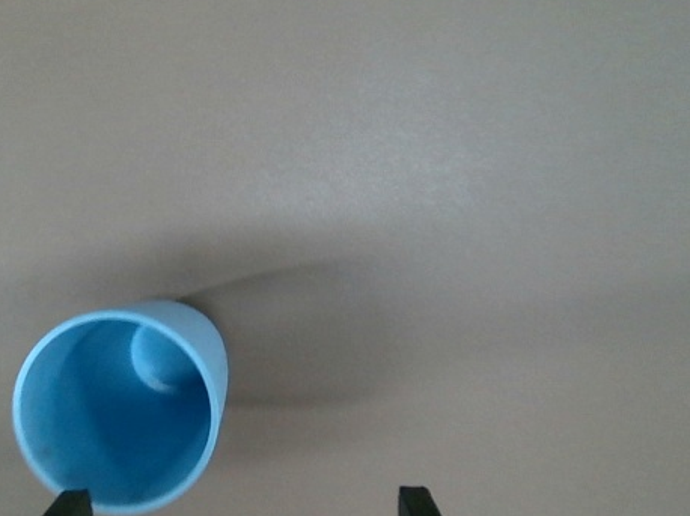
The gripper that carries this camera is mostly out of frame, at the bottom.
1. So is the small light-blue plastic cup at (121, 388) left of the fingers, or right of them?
From what I can see, left.
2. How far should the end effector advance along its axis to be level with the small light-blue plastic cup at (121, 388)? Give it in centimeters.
It's 14.7 centimeters.
